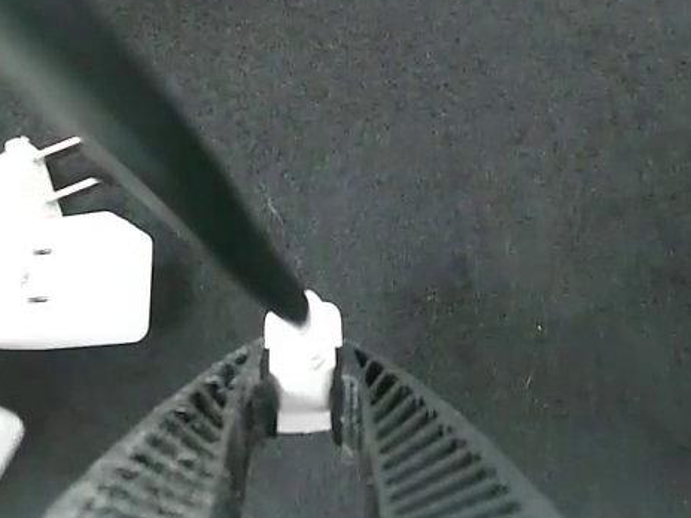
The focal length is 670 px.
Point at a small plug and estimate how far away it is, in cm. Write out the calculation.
Pixel: (301, 338)
Edges: (268, 362), (335, 362)
Apparent size = 335 - 268 = 67 px
Physical size: about 1.2 cm
Depth = focal length * physical size / apparent size = 670 * 1.2 / 67 = 12.0 cm
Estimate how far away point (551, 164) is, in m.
0.199
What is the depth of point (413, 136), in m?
0.199
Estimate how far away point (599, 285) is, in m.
0.190
